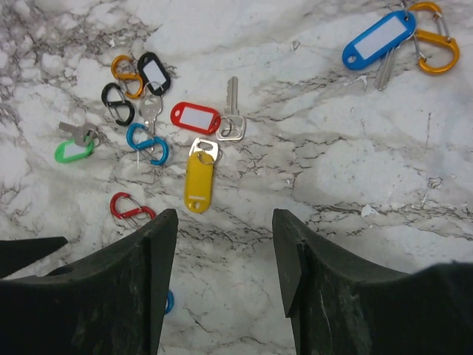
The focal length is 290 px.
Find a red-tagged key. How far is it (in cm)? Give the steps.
Position in the image: (196, 117)
Endpoints: (192, 131), (198, 105)
Apparent size = √((198 − 192)² + (131 − 105)²) = 27 px
Physical size ≈ 2.3 cm
Depth = focal length × physical size ÷ apparent size = 290 × 2.3 ÷ 27 = 24.7 cm
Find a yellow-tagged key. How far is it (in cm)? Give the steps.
Position in the image: (199, 183)
Endpoints: (192, 211), (207, 140)
Apparent size = √((207 − 192)² + (211 − 140)²) = 73 px
Physical size ≈ 5.8 cm
Depth = focal length × physical size ÷ apparent size = 290 × 5.8 ÷ 73 = 23.0 cm
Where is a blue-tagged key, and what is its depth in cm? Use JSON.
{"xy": [378, 41], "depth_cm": 19.4}
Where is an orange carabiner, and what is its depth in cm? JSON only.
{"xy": [434, 37], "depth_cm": 18.4}
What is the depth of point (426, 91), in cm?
18.6
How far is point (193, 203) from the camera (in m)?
0.23
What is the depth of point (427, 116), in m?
0.18
